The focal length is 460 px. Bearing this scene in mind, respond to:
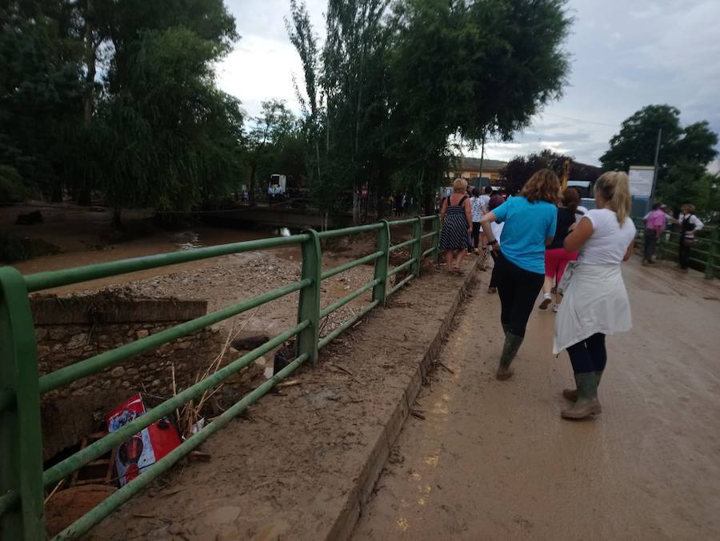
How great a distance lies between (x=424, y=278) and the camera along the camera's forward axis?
25.3ft

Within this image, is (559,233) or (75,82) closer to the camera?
(559,233)

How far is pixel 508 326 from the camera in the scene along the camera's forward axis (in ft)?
13.3

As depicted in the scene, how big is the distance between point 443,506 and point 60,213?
31.4 m

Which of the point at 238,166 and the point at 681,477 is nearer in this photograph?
the point at 681,477

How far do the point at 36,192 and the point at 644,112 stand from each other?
6876cm

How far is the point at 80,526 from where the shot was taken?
1.70 meters

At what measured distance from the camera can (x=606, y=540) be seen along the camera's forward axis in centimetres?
223

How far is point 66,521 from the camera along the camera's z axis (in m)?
2.40

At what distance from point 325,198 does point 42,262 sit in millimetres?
11245

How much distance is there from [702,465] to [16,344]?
367cm

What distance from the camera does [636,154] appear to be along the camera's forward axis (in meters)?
60.7

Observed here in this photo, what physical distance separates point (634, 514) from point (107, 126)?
76.3 feet

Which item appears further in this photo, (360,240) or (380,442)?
(360,240)

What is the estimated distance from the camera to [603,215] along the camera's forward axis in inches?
130

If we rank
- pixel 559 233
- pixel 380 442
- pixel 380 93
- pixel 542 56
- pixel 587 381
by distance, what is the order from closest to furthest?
pixel 380 442 → pixel 587 381 → pixel 559 233 → pixel 542 56 → pixel 380 93

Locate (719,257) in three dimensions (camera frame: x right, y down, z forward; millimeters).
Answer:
(8955, -329, 11539)

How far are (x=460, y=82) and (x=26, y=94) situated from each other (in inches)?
545

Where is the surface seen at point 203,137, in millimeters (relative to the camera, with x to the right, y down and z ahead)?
(-7742, -6593, 22938)

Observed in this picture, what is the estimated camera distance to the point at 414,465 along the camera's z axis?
280 centimetres

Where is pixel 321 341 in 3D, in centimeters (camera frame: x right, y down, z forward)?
(-32, 59, 386)

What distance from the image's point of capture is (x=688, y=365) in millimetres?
4867

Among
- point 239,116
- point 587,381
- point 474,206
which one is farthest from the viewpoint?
point 239,116
